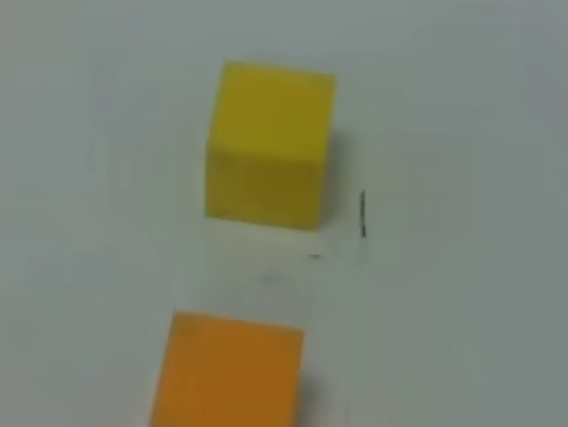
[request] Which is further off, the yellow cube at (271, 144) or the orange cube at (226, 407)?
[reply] yellow cube
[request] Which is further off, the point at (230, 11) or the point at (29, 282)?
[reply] point at (230, 11)
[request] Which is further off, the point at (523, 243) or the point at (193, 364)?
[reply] point at (523, 243)
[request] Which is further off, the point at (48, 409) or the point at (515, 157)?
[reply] point at (515, 157)
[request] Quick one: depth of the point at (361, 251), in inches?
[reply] 17.7
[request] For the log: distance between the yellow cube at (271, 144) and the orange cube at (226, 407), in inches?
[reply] 3.9
